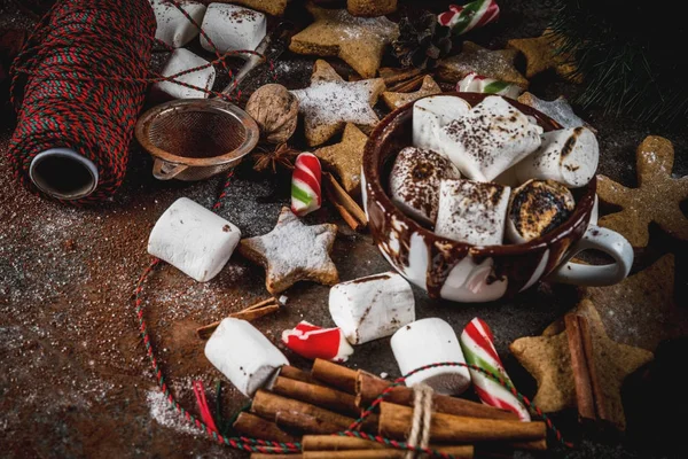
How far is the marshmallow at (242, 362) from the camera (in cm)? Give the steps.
Opposite edges: (218, 325), (273, 378)
True size ≈ 3.5 cm
Size in the image = √((273 - 218)² + (378 - 325)²) = 76 px
Focal length ≈ 910 px
Depth = focal length × true size / size in the image = 910 × 3.5 / 76 = 41.9 cm
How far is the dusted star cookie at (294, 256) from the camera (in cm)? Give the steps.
Opposite edges: (238, 247), (332, 247)
True size ≈ 4.7 cm
Size in the image = 332 - 238 = 94 px
Depth = focal length × true size / size in the image = 910 × 4.7 / 94 = 45.5 cm
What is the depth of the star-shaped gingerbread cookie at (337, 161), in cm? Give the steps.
Opposite edges: (317, 148), (353, 191)
True size ≈ 3.1 cm
Size in the image = √((353 - 317)² + (191 - 148)²) = 56 px
Depth = focal length × true size / size in the image = 910 × 3.1 / 56 = 50.4 cm
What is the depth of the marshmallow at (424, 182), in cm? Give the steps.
Opposite edges: (439, 154), (406, 213)
True size ≈ 3.1 cm
Size in the image = √((439 - 406)² + (213 - 154)²) = 68 px
Depth = focal length × true size / size in the image = 910 × 3.1 / 68 = 41.5 cm
